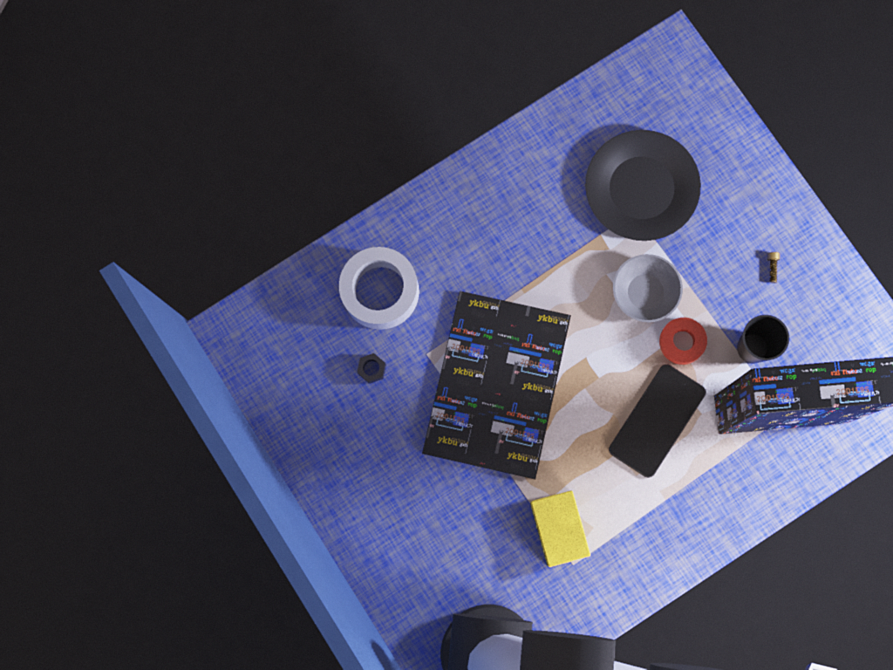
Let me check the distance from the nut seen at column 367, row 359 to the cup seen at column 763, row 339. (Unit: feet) roughly 1.9ft
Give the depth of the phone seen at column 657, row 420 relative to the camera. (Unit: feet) roughly 6.3ft
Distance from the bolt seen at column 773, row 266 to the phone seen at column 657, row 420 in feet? roughly 1.0ft
